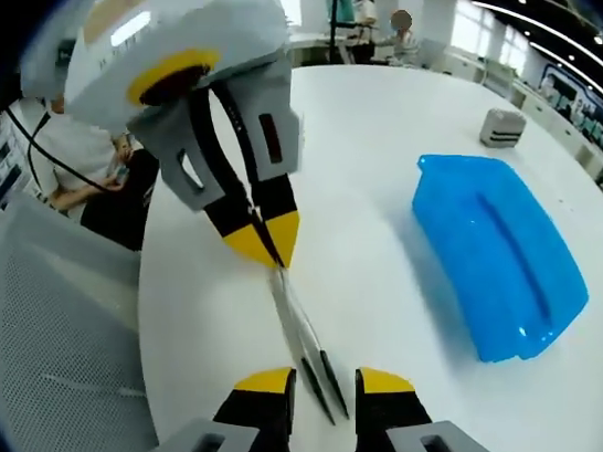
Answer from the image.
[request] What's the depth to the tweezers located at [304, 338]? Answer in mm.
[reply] Approximately 138 millimetres
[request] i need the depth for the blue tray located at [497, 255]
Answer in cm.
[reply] Approximately 15.8 centimetres
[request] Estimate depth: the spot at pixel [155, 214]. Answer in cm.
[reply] Approximately 22.7 centimetres
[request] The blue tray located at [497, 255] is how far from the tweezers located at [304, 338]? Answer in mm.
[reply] Approximately 186 millimetres
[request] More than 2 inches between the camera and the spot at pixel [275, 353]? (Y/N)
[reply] Y
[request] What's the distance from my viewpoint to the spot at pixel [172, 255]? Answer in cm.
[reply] Approximately 18.9 centimetres
